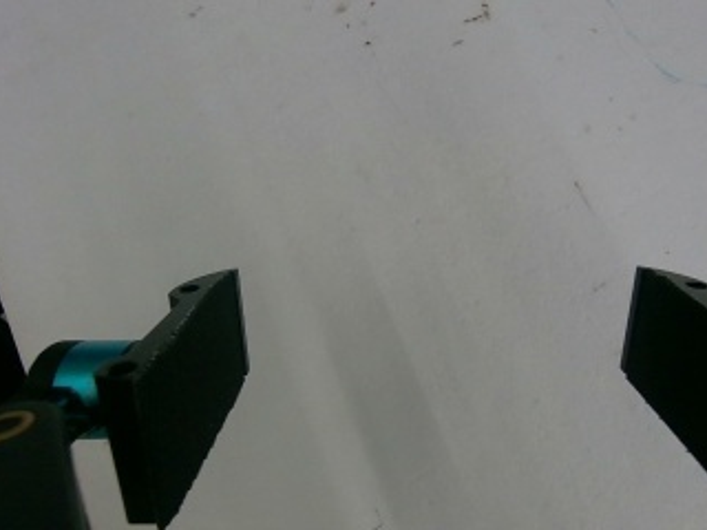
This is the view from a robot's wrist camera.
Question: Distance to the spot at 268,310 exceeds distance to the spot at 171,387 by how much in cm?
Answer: 12.4

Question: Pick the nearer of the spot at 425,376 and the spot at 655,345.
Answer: spot at 655,345

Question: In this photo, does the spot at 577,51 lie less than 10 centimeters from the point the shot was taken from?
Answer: No

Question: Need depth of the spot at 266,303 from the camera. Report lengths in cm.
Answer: 19.7

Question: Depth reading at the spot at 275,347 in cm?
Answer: 19.4

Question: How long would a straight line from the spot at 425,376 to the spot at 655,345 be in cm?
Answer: 10.5

